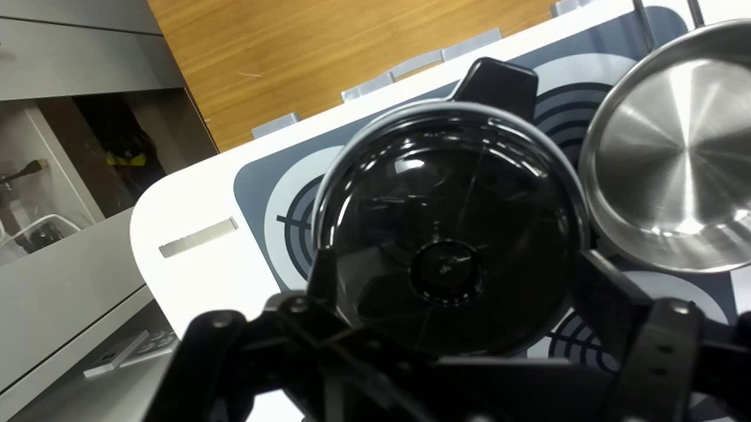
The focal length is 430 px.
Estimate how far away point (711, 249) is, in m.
0.216
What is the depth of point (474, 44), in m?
0.256
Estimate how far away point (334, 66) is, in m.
0.723
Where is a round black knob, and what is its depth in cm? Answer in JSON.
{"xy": [447, 273], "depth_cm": 16.6}
